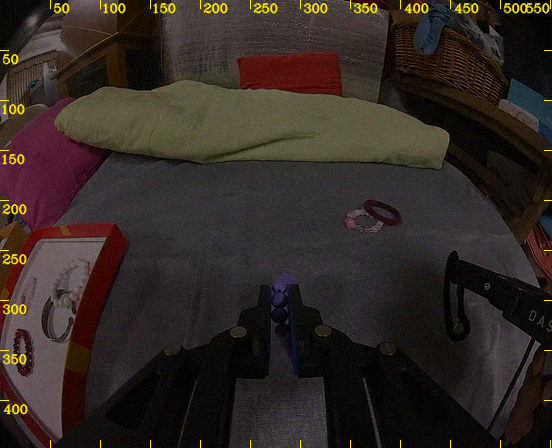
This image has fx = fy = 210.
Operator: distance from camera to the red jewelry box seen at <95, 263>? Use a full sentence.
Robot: The camera is separated from the red jewelry box seen at <95, 263> by 14.0 cm.
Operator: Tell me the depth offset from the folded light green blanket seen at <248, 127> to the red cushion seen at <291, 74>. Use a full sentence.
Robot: Along the optical axis, the red cushion seen at <291, 74> is offset behind the folded light green blanket seen at <248, 127> by 31.2 cm.
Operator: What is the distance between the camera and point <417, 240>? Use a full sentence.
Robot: The camera sees point <417, 240> at a depth of 21.9 cm.
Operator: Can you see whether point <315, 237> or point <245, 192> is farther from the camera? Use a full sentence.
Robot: Comparing how far point <315, 237> and point <245, 192> are from the camera, the farther is point <245, 192>.
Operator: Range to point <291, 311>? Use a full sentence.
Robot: The depth of point <291, 311> is 9.5 cm.
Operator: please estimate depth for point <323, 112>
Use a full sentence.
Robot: The range from the camera to point <323, 112> is 37.0 cm.
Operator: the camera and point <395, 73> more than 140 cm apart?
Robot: No
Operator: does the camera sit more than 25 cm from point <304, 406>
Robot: No
